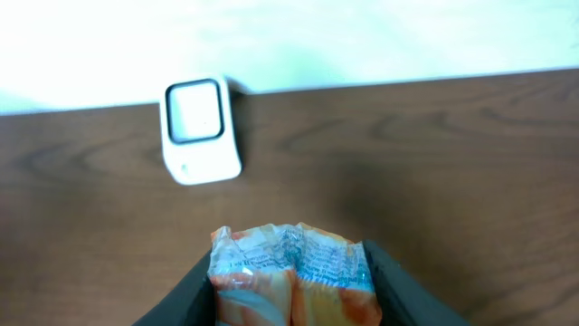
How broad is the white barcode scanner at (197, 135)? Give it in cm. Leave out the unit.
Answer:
9.0
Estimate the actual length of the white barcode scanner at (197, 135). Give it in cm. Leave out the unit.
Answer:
13.2
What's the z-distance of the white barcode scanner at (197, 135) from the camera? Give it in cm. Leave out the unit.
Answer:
36.2
